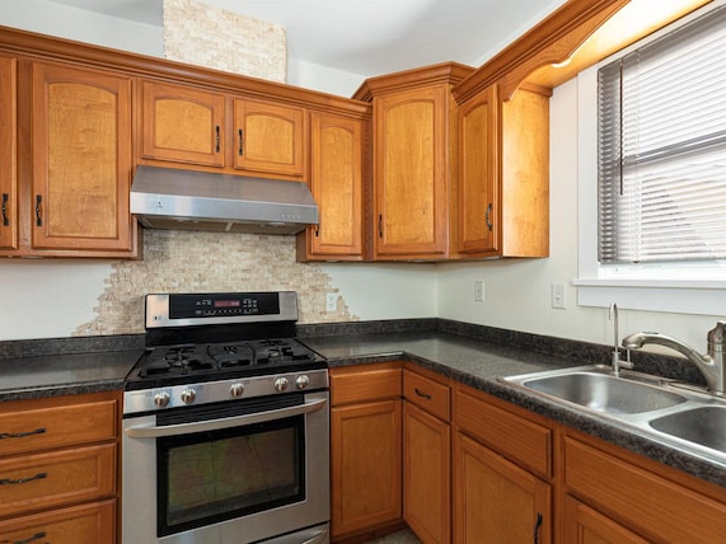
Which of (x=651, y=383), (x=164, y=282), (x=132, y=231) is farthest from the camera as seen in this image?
(x=164, y=282)

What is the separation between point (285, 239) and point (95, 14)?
149 cm

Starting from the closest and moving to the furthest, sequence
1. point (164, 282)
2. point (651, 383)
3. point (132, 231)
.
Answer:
1. point (651, 383)
2. point (132, 231)
3. point (164, 282)

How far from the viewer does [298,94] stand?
6.84 ft

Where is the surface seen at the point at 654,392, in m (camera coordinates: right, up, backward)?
(0.98, -0.40, -1.32)

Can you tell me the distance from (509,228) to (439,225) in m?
0.38

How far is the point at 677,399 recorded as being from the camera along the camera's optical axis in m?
1.25

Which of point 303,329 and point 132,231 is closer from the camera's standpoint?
point 132,231

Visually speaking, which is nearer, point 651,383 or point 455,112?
point 651,383

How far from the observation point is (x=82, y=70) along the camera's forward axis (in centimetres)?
171

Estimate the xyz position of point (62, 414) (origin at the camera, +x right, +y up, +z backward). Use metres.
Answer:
(-1.07, -0.51, -1.38)

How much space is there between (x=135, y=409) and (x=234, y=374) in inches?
14.4

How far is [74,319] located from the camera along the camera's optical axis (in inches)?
75.8

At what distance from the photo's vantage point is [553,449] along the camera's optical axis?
3.78 feet

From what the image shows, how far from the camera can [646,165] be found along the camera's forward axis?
5.00 feet

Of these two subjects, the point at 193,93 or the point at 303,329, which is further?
the point at 303,329

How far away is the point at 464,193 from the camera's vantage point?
201 cm

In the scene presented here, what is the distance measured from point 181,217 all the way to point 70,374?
2.46 ft

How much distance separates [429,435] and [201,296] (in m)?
1.35

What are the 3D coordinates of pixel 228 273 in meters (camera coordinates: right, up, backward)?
(-0.77, -0.01, -2.22)

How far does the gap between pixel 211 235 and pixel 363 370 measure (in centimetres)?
114

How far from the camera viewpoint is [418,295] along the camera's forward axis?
273 cm

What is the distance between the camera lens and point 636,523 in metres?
0.92
